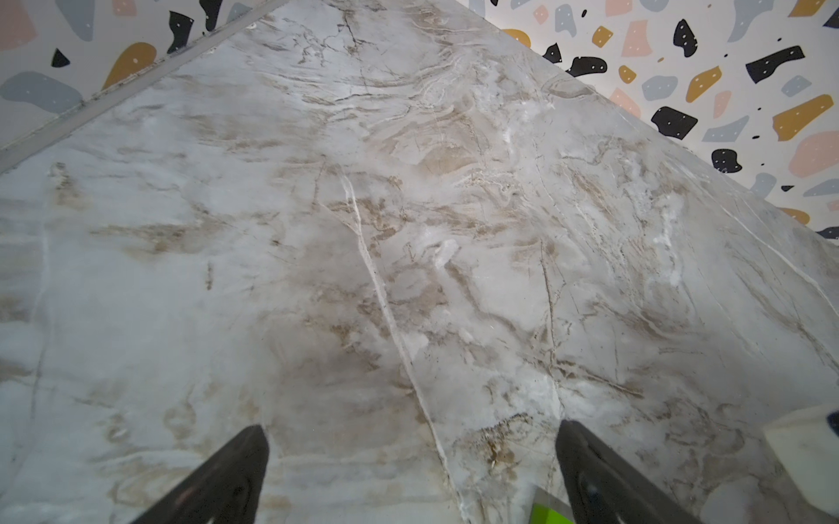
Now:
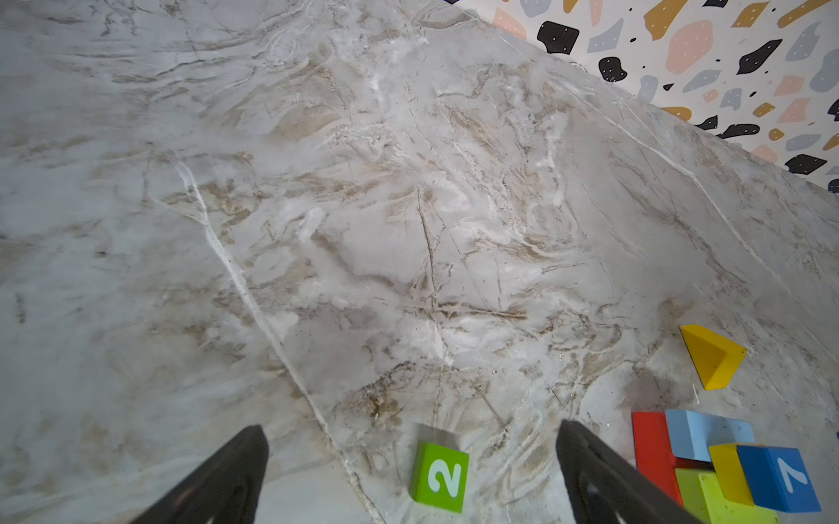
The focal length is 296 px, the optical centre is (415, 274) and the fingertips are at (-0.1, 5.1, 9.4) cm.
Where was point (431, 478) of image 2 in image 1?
out of view
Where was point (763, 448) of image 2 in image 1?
out of view
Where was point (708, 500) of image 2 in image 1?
out of view
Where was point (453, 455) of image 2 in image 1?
out of view
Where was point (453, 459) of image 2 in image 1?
out of view
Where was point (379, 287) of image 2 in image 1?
[502, 329]
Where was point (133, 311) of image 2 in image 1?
[293, 301]
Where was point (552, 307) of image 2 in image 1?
[669, 392]
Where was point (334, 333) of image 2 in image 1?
[459, 365]
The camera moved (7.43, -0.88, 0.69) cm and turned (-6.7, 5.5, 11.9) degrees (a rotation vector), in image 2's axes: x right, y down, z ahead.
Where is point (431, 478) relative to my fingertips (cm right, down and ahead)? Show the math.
Match in image 1: out of view, so can't triangulate
Depth: about 17.5 cm
Right of the camera: about 1.0 cm
Down from the camera: about 11.3 cm
Offset = (right, down, depth) - fingertips = (1.0, 11.3, 17.5) - (-0.1, 5.1, 9.4) = (1.1, 6.2, 8.1) cm
Would the fingertips close on that exact spot? no
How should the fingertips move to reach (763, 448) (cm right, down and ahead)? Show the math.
Match in image 1: out of view, so can't triangulate
Depth: about 17.5 cm
Right of the camera: about 20.7 cm
Down from the camera: about 9.6 cm
Offset = (right, down, depth) - fingertips = (20.7, 9.6, 17.5) - (-0.1, 5.1, 9.4) = (20.8, 4.5, 8.1) cm
Would the fingertips close on that exact spot? no
